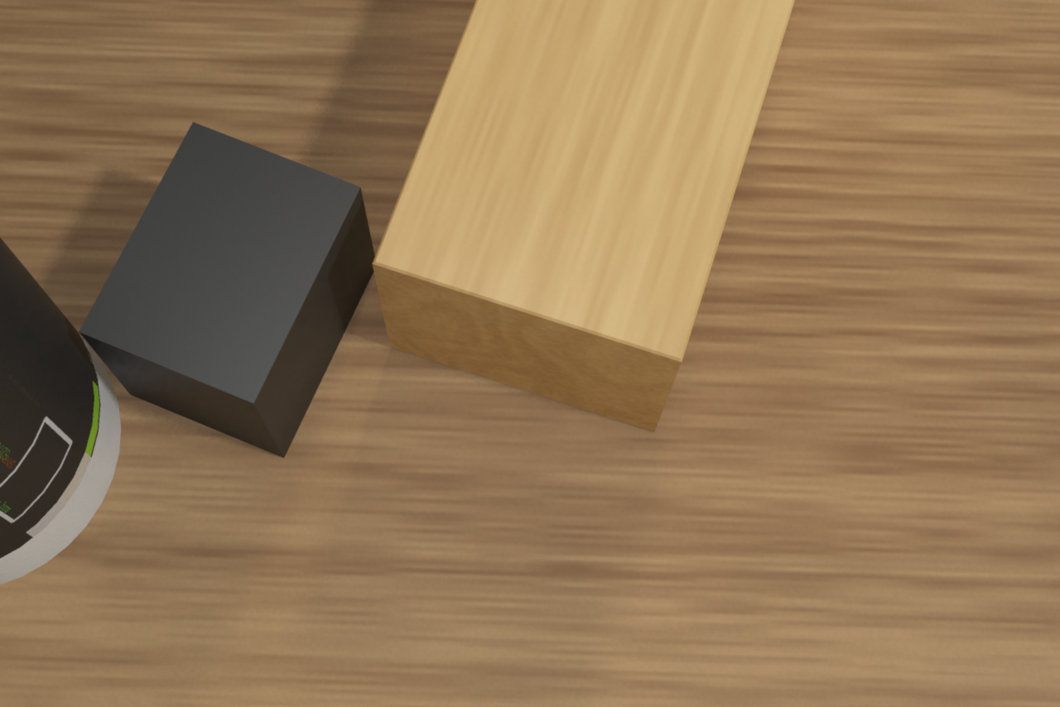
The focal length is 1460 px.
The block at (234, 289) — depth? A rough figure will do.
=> ~239 millimetres.
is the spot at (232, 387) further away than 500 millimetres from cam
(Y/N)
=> N.
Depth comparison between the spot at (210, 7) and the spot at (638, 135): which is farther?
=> The spot at (210, 7).
